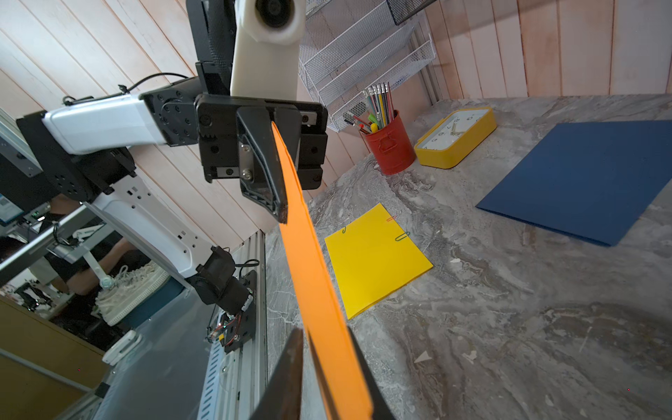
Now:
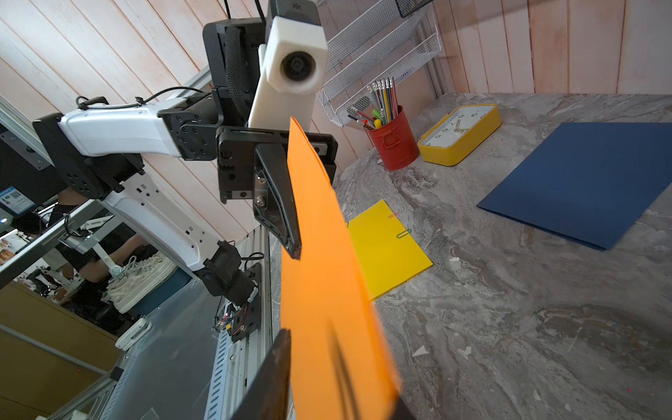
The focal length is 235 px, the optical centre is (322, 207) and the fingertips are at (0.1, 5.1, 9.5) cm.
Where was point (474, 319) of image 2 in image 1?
[478, 321]
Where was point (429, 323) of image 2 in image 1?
[432, 327]
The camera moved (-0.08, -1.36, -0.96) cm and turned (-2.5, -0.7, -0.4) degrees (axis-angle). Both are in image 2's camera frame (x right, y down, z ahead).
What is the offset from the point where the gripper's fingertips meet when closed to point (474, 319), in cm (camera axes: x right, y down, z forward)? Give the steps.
Match in image 1: (478, 321)
Lens distortion: small
Without the rotation = (478, 321) rotated by (2.5, 0.7, 0.4) degrees = (478, 311)
Parallax in y = 311 − 319 = -8 px, too small to triangulate
Depth ≈ 28.1 cm
Right of the camera ≈ 18.2 cm
Down from the camera ≈ 12.5 cm
From the fingertips = (right, down, depth) − fingertips = (18.2, 12.5, 28.1) − (0.1, 5.1, 9.5) = (18.1, 7.4, 18.6) cm
Between the fingers? no
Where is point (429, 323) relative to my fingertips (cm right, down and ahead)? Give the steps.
Match in image 1: (432, 327)
Lens distortion: small
Without the rotation = (432, 327) rotated by (2.5, 0.7, 0.4) degrees = (432, 316)
Parallax in y = 316 − 323 = -7 px, too small to triangulate
Depth ≈ 30.6 cm
Right of the camera ≈ 14.0 cm
Down from the camera ≈ 14.1 cm
From the fingertips = (right, down, depth) − fingertips = (14.0, 14.1, 30.6) − (0.1, 5.1, 9.5) = (13.9, 9.0, 21.1) cm
Between the fingers? no
